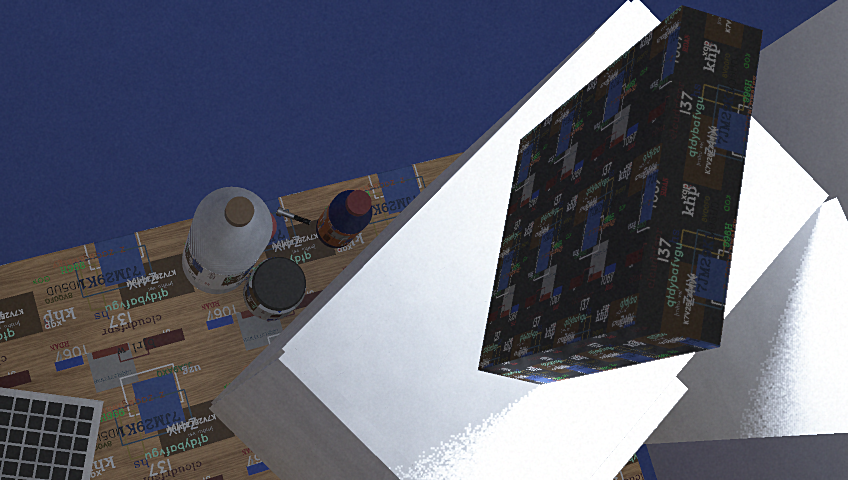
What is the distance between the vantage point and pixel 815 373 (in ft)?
3.61

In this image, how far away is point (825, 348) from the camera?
1.07m

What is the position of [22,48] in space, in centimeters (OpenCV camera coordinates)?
(-72.4, -34.5, 215.0)

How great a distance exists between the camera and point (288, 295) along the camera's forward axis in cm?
146.8

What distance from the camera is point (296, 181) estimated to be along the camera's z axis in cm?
222.9

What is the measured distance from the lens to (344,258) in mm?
1593

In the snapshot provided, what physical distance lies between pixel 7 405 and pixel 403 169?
593 millimetres

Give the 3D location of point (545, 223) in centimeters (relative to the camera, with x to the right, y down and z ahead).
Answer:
(8.4, -1.1, 82.1)

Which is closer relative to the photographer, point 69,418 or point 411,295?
point 411,295

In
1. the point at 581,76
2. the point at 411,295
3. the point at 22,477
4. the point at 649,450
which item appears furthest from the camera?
the point at 649,450

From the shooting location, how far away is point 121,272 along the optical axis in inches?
59.75

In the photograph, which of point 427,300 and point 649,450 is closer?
point 427,300

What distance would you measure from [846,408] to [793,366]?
0.232ft

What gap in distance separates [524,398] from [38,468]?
77.3 centimetres

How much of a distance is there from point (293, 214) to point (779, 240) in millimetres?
756

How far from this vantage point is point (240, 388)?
114.1 centimetres

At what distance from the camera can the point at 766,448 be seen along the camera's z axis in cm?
188.4
